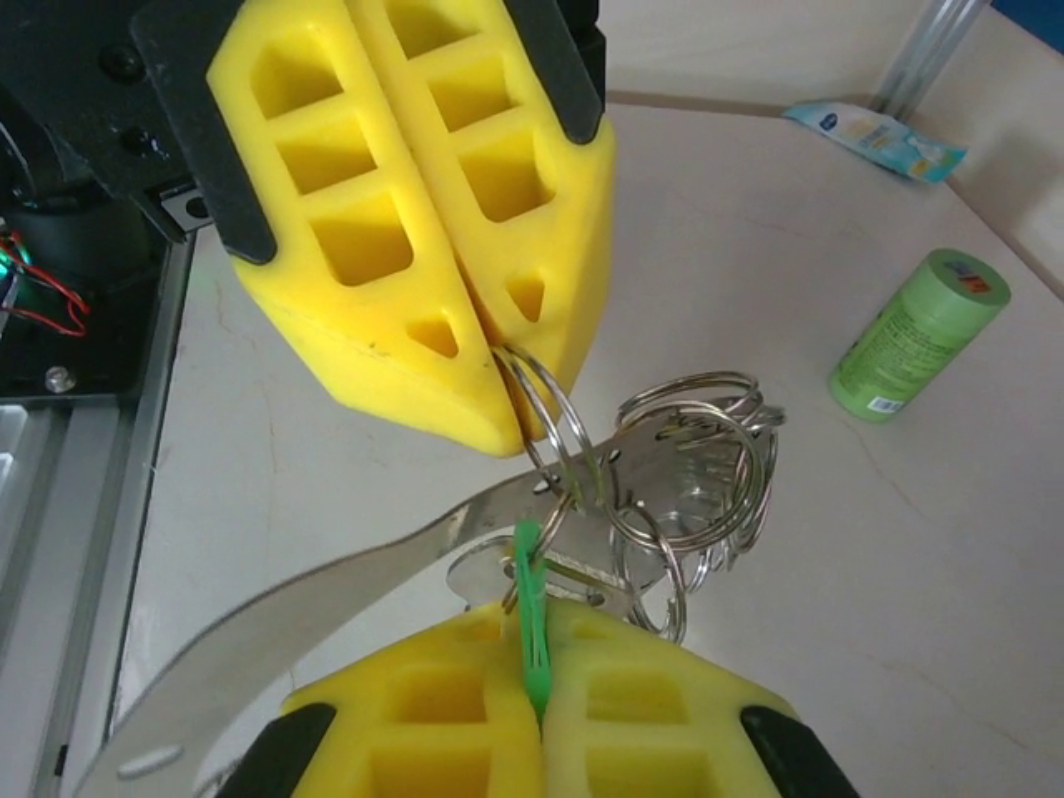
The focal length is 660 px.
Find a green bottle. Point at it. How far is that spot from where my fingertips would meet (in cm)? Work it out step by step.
Where the fingertips would meet: at (538, 632), depth ≈ 9.4 cm
Green bottle: at (951, 298), depth ≈ 35.1 cm
Ahead = object depth − fingertip depth = 35.1 − 9.4 = 25.7 cm
Right of the fingertips ≈ 22.8 cm
Down from the fingertips ≈ -8.8 cm
Total distance = √(ahead² + right² + down²) = √(25.7² + 22.8² + (-8.8)²) = 35.5 cm
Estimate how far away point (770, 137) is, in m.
0.66
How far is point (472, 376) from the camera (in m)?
0.08
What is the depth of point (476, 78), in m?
0.09
